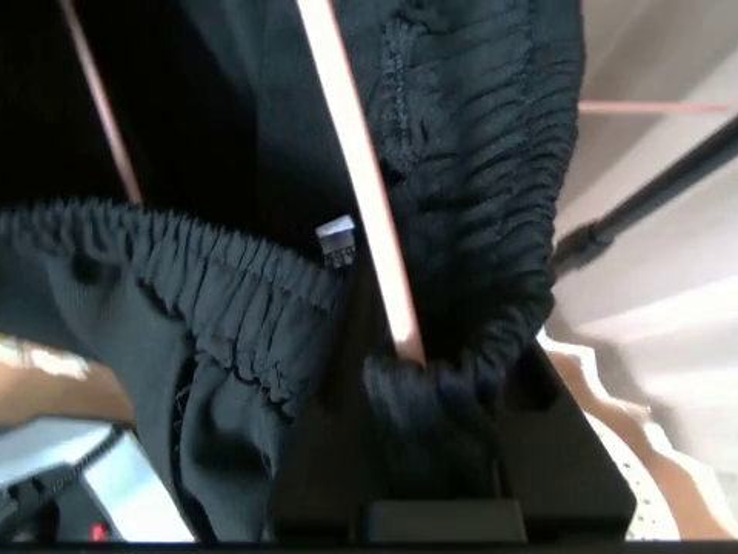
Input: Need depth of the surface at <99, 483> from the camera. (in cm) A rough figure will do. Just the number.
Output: 85
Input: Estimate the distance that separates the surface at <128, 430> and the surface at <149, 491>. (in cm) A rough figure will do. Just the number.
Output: 11
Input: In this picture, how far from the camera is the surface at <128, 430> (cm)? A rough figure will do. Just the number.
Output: 86
